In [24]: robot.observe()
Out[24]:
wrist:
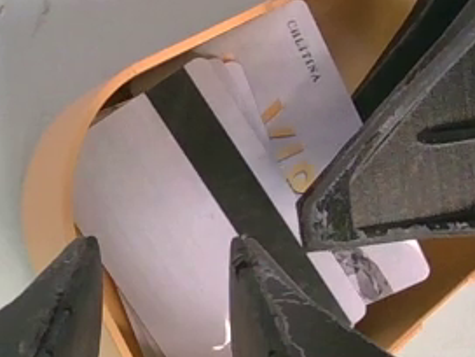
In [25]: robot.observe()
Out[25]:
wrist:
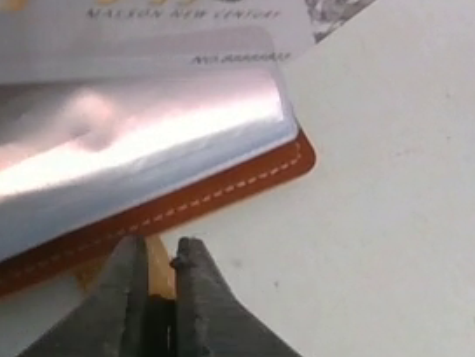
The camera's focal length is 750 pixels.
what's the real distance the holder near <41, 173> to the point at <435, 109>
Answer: About 4.2in, straight-line.
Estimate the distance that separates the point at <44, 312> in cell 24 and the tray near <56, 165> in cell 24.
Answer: Roughly 3.2in.
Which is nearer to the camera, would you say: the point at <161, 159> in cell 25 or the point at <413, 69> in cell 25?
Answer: It's the point at <161, 159> in cell 25.
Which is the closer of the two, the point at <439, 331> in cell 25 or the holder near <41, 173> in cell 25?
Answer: The holder near <41, 173> in cell 25, by the look of it.
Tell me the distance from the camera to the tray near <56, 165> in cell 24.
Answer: The tray near <56, 165> in cell 24 sits about 7.0in away.
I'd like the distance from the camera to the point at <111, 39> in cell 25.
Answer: 4.5in or so.
